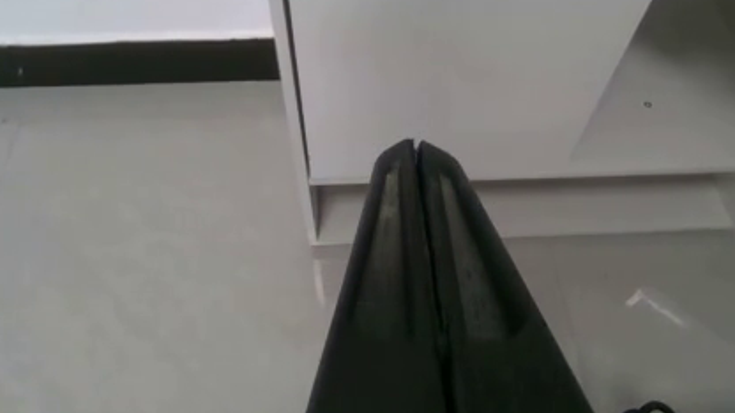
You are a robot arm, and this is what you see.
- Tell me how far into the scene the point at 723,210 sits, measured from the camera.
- It's about 528mm away.
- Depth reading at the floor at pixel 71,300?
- Roughly 489mm.
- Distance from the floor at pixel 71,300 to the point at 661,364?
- Straight line: 493mm.
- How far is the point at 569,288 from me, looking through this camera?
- The depth is 506mm.
